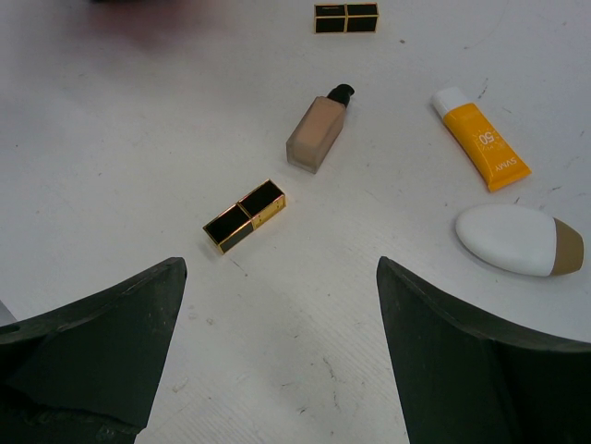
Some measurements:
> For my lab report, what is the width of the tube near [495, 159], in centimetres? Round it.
3 cm
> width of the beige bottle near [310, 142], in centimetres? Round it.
4 cm
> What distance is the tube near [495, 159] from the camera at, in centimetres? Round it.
34 cm
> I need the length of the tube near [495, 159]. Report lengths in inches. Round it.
5 in
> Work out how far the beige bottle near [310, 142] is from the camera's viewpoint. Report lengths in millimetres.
332 mm
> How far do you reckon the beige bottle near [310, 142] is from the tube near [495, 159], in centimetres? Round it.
17 cm
